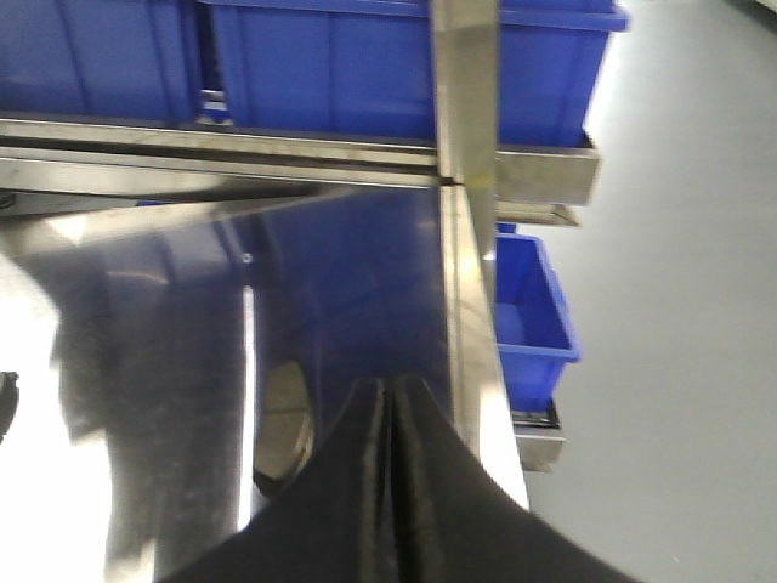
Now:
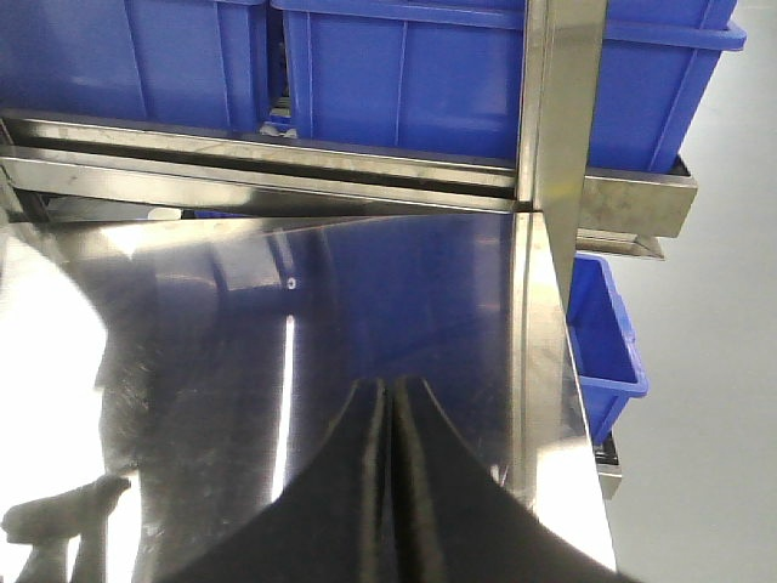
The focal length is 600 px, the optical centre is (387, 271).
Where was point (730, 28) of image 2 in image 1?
[614, 11]
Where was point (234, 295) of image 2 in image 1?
[183, 273]
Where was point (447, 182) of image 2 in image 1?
[375, 163]
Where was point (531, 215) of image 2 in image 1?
[454, 189]
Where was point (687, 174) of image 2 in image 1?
[592, 146]
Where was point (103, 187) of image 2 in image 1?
[46, 179]
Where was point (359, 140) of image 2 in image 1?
[293, 126]
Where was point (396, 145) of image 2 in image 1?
[328, 129]
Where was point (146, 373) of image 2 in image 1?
[99, 345]
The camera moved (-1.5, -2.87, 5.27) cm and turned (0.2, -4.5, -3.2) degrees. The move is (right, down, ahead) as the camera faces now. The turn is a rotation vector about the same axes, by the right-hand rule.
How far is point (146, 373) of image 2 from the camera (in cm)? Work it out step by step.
In image 1: (99, 345)
Lens distortion: small
Without the rotation = (99, 345) rotated by (-0.2, 4.5, 3.2) degrees = (151, 330)
Parallax in y = 330 - 373 = -43 px
Pixels from centre = 330 - 271 = 59 px
Depth = (focal length * move down - pixels from centre * move ahead) / parallax = (600 * (-2.87) - 59 * 5.27) / (-43) = (-1722 - 310.93) / (-43) = -2032.93 / (-43) = 47.3 cm
